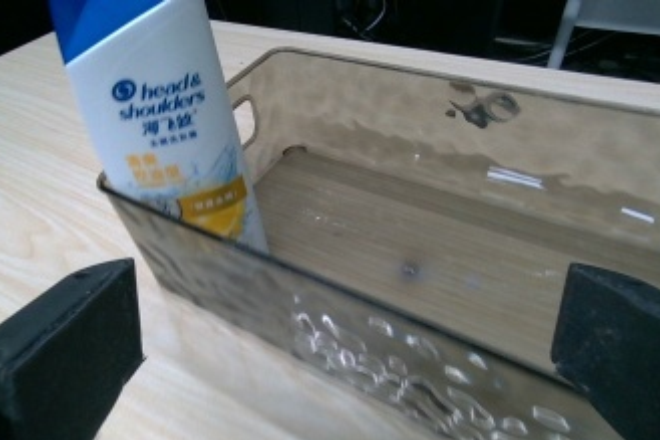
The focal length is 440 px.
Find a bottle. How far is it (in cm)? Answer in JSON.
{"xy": [139, 51], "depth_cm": 14.9}
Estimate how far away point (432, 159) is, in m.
0.28
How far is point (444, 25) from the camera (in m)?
1.47
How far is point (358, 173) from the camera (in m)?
0.30
